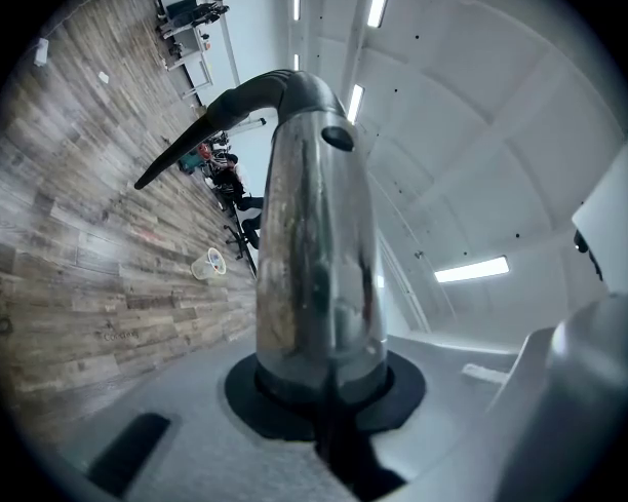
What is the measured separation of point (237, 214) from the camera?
3619mm

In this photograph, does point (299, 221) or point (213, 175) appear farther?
point (213, 175)

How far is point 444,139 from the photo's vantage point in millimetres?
1729

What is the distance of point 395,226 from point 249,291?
3.46 m

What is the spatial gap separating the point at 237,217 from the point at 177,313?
314.7 centimetres

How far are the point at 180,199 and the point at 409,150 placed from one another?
385.5 cm

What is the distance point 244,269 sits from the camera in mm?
2851

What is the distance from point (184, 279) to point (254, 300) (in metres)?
1.65

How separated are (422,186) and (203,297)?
3.94m

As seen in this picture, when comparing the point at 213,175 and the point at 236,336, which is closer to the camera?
the point at 236,336

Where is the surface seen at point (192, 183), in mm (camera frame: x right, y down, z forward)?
(-1831, -1020, 1890)

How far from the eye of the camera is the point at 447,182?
209.7cm

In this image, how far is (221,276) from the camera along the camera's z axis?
1792mm

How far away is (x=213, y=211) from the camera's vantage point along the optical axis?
242.8 cm

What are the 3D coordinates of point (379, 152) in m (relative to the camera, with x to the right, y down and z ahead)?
(1.540, -2.349, 3.172)

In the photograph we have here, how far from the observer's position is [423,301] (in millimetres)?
3081

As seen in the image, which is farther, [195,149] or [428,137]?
[428,137]

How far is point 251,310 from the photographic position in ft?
7.38

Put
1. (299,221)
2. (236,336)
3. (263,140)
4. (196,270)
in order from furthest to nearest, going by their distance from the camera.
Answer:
1. (263,140)
2. (236,336)
3. (196,270)
4. (299,221)

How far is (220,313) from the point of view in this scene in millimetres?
1401

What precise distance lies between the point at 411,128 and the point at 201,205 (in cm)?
383.5

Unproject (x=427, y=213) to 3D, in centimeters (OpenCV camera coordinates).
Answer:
(240.9, -81.2, 282.5)

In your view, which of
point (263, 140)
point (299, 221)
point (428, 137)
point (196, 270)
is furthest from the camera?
point (263, 140)
